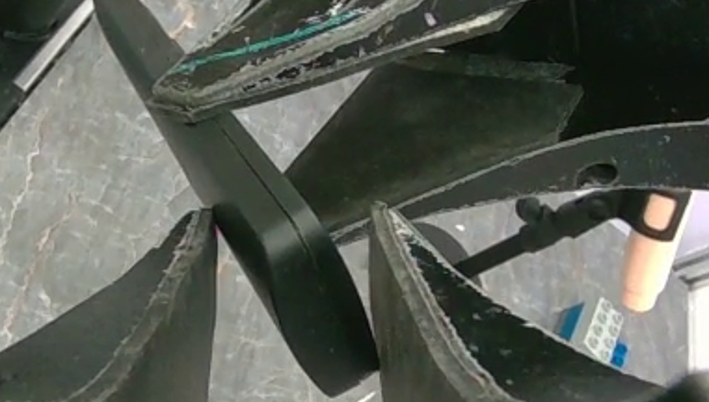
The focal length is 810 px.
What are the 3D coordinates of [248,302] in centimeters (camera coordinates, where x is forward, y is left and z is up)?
(58.9, 7.8, -7.3)

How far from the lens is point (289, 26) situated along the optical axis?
16.0cm

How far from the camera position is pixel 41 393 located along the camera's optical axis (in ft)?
0.226

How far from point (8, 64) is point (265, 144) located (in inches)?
8.33

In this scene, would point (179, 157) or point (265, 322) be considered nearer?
point (179, 157)

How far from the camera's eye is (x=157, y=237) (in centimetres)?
56.4

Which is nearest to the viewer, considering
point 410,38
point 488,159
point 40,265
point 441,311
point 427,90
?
point 441,311

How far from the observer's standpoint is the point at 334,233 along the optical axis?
0.563 ft

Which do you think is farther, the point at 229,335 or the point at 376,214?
the point at 229,335

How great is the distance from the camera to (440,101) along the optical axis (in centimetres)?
19.3

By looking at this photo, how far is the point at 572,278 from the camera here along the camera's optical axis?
0.837 metres

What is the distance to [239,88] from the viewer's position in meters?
0.148

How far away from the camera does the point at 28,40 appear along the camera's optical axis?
544 mm

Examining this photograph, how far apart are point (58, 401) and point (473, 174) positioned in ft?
0.392

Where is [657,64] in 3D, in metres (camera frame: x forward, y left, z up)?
(0.176, -0.065, 0.030)

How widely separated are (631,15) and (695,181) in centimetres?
3.8

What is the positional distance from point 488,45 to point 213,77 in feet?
0.254

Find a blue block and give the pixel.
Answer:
(570, 321)
